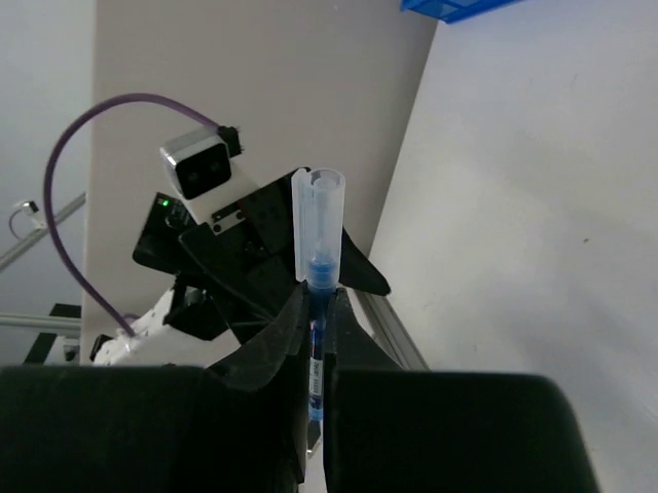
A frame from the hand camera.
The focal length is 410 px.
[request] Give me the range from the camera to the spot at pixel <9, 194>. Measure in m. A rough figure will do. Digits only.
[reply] 2.01
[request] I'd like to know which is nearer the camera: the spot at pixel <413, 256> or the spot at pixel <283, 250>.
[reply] spot at pixel <283, 250>
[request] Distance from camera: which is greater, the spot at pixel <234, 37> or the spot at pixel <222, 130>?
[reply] spot at pixel <234, 37>
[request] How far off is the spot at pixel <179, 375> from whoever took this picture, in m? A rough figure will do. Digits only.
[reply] 0.03
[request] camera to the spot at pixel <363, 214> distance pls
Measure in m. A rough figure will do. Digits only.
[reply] 0.84
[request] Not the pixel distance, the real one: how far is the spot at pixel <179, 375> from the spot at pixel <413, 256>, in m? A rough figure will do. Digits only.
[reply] 0.63
